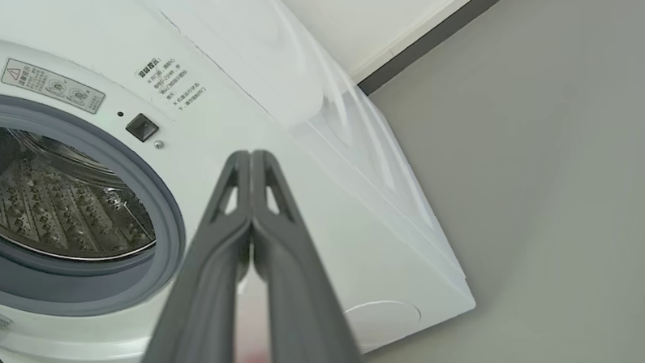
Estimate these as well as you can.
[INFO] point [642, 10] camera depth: 68.7 cm
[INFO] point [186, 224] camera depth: 43.0 cm
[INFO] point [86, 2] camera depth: 24.4 cm
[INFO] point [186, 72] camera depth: 29.2 cm
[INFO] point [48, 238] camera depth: 67.0 cm
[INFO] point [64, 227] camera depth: 70.6 cm
